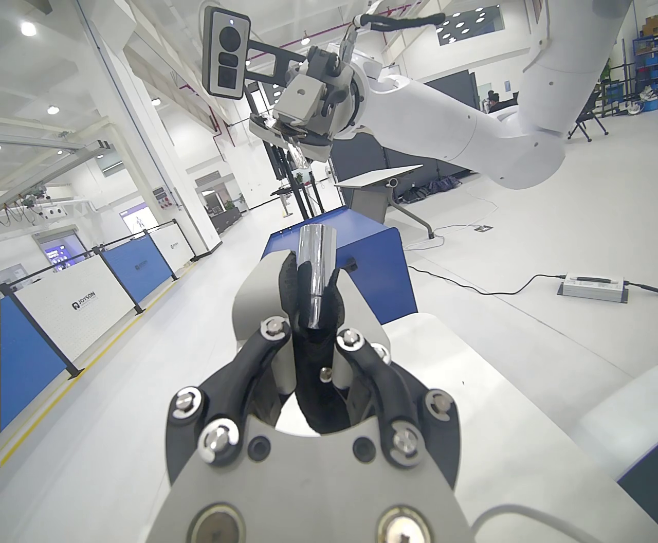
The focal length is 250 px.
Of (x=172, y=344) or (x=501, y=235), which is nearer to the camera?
(x=501, y=235)

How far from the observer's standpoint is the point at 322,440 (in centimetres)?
6.1

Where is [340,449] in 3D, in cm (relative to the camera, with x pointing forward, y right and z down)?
(5.9, 0.6, 4.2)

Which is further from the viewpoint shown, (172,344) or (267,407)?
(172,344)

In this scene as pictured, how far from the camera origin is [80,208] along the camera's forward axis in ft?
16.881

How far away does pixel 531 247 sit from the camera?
1745 millimetres

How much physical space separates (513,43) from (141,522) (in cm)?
895.6

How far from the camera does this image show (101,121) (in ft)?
13.594

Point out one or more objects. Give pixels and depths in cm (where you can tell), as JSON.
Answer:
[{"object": "chrome cylinder", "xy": [315, 272], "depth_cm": 12.0}, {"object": "blue cabinet", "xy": [360, 257], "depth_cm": 64.1}, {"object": "key", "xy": [299, 151]}]

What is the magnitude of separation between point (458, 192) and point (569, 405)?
3.550 meters

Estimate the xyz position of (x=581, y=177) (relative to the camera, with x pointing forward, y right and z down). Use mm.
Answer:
(2411, 2864, -1057)

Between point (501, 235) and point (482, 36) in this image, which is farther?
point (482, 36)

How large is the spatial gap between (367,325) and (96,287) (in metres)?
4.365

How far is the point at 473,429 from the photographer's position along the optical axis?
0.350 metres

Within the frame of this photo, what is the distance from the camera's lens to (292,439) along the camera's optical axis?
0.061 meters

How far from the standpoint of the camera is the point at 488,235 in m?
2.148

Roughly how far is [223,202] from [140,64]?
3.507 m

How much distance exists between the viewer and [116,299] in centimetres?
350.1
